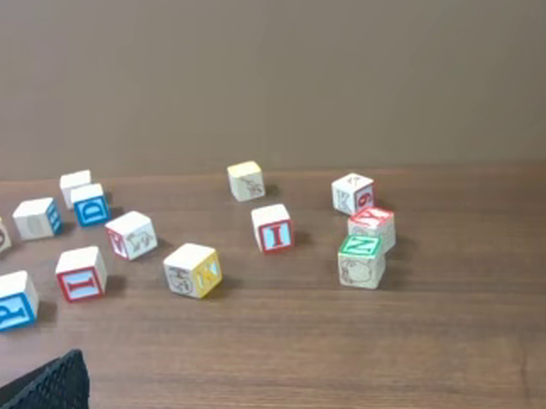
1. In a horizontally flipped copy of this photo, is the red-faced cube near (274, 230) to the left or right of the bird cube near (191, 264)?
Left
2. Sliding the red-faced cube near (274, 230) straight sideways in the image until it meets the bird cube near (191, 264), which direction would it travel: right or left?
Left
